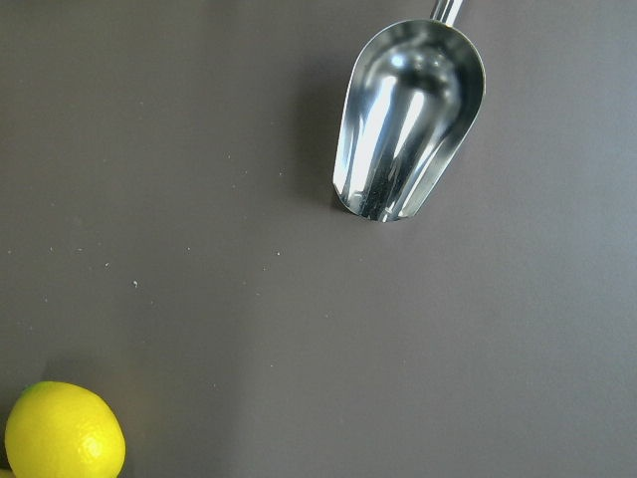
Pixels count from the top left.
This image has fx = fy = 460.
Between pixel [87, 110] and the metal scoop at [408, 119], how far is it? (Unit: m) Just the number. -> 0.256
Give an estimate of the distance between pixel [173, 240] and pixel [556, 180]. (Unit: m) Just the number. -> 0.310
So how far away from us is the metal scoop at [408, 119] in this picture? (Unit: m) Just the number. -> 0.360
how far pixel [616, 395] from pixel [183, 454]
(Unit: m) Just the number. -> 0.340
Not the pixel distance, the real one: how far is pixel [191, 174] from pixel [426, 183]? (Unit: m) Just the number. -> 0.184
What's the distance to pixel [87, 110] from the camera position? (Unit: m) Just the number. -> 0.368
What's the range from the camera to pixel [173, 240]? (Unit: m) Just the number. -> 0.362
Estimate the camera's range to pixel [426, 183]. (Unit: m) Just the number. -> 0.349
